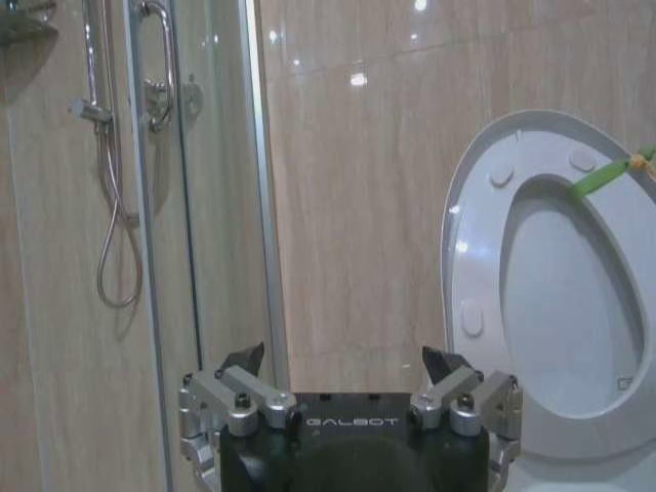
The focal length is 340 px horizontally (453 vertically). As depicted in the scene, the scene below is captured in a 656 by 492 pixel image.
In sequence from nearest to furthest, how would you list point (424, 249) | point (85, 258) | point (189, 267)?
point (189, 267) < point (424, 249) < point (85, 258)

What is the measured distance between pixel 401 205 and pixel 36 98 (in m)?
1.17

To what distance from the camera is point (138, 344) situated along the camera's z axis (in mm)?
1015

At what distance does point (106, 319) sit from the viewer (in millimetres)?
1028

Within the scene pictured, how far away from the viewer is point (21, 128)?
3.484 ft

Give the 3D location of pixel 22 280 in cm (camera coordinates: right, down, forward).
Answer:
(-100.1, 7.5, 107.2)

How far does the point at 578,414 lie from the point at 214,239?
654 millimetres

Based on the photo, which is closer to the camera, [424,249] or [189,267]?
[189,267]

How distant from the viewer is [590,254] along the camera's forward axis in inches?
22.67

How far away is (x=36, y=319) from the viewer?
1.07m

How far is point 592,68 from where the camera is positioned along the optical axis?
2.686 ft

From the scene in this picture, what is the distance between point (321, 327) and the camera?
0.93m

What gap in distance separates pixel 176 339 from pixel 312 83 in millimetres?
655

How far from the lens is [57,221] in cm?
104.6

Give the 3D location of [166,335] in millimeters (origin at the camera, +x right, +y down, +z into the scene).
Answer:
(-248, 98, 501)

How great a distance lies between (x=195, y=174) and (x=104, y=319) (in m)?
0.69

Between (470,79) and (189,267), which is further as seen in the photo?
(470,79)

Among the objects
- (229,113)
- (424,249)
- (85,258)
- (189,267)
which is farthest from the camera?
(85,258)

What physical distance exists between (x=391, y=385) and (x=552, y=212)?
19.58 inches

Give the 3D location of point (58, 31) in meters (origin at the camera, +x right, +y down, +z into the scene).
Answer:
(-0.844, -0.509, 1.028)

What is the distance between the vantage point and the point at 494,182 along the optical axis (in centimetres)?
60.2

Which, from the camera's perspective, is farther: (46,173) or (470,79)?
(46,173)

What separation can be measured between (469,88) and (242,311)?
72.2 cm
